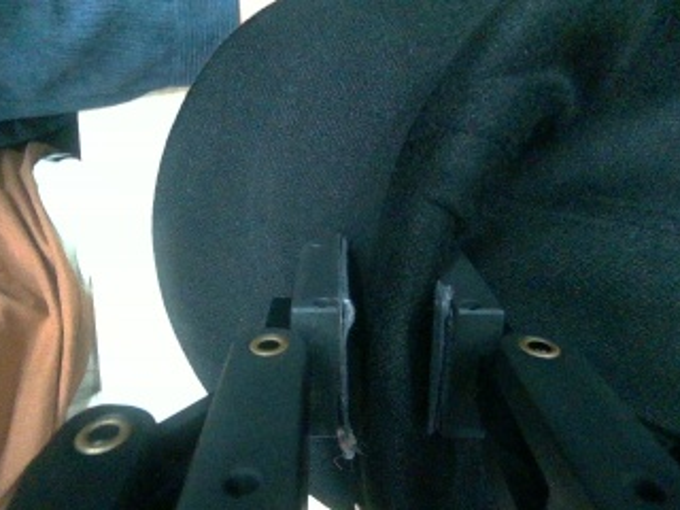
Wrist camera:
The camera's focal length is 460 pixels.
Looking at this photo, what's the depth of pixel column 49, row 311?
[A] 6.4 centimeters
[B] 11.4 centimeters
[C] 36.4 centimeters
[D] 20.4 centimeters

[C] 36.4 centimeters

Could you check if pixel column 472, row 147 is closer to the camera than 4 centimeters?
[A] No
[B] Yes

[A] No

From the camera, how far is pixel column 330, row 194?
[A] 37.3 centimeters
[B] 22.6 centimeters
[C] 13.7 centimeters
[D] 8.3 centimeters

[C] 13.7 centimeters

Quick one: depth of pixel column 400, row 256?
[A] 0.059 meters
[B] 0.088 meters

[B] 0.088 meters

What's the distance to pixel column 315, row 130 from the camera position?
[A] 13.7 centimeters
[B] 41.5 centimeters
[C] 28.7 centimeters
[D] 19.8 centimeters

[A] 13.7 centimeters

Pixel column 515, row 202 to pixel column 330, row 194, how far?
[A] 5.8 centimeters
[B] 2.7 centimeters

[A] 5.8 centimeters

